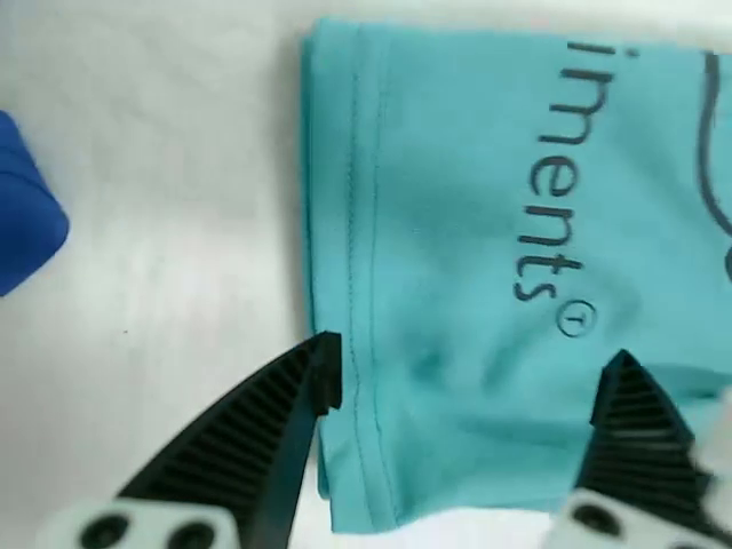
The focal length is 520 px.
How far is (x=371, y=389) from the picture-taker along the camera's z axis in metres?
0.167

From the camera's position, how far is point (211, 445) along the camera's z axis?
0.091m

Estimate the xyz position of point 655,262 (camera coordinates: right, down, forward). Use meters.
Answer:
(0.085, -0.003, 0.152)

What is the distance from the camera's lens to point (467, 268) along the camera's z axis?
153 mm

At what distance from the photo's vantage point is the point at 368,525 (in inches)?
7.18

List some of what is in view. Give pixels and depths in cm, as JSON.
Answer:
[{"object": "teal shirt", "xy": [458, 228], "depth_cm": 14.9}, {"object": "blue shirt", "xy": [23, 228], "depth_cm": 12.7}]

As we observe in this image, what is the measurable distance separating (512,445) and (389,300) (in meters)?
0.069

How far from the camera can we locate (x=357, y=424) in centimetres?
17.1

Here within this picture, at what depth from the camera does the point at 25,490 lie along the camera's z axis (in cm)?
18.0

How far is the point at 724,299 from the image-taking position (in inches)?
6.13

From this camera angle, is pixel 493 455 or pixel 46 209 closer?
pixel 46 209

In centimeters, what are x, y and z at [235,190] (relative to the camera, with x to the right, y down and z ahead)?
(-3.6, -2.3, 14.3)

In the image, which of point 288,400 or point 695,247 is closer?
point 288,400

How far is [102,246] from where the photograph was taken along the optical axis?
14.8cm

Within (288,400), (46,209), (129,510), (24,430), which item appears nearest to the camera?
(129,510)

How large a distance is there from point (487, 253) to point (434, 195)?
0.024 m

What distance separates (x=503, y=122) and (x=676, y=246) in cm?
6.3

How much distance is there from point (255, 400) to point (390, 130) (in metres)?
0.078
